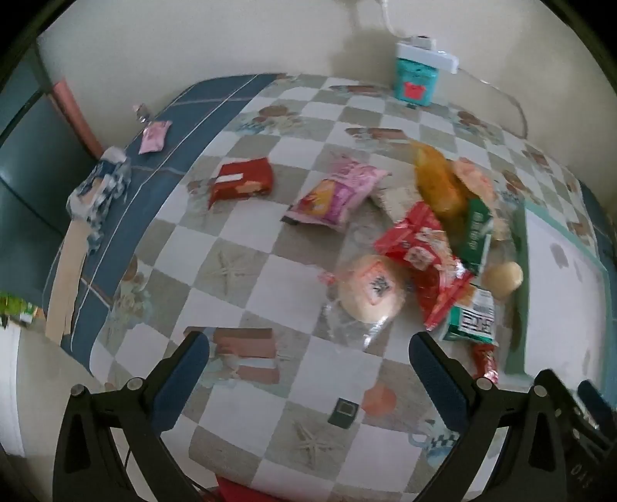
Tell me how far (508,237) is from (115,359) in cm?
49.0

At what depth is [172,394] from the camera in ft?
0.215

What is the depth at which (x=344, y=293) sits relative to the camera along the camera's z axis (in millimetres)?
170

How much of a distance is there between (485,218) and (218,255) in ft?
0.906

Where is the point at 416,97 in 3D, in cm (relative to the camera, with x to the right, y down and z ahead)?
(21.0, -32.3, 33.8)

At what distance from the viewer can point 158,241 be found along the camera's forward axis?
25.5cm

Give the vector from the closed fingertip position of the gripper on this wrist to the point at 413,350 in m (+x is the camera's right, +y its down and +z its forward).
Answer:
(0.050, 0.005, -0.032)

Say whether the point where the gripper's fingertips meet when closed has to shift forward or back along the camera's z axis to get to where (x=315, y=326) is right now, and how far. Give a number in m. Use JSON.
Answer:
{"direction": "forward", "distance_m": 0.075}

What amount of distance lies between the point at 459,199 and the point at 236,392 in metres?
0.286

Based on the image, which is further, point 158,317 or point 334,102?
point 334,102

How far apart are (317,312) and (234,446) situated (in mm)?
150

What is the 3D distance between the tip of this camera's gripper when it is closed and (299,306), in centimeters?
8.3

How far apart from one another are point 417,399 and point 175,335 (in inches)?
9.45

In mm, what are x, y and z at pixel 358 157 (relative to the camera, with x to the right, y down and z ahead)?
(67, -143, 287)

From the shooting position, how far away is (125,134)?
29.66 inches

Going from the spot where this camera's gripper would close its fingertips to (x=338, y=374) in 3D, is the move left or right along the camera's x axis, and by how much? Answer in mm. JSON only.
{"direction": "right", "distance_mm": 26}

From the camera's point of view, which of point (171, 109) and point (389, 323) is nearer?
point (389, 323)

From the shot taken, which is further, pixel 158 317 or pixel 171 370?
pixel 158 317

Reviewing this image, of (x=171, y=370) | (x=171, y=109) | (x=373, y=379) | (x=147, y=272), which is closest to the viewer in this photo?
(x=171, y=370)

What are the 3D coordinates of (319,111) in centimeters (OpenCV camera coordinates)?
(1.9, -26.2, 34.1)

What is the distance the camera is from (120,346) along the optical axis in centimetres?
20.2

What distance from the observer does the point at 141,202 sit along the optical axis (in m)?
0.287

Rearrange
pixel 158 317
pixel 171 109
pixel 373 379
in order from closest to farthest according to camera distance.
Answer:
pixel 373 379 < pixel 158 317 < pixel 171 109

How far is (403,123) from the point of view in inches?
12.56

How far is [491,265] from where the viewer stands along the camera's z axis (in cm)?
21.4

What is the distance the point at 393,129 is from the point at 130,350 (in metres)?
0.470

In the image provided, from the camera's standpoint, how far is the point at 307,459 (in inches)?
5.98
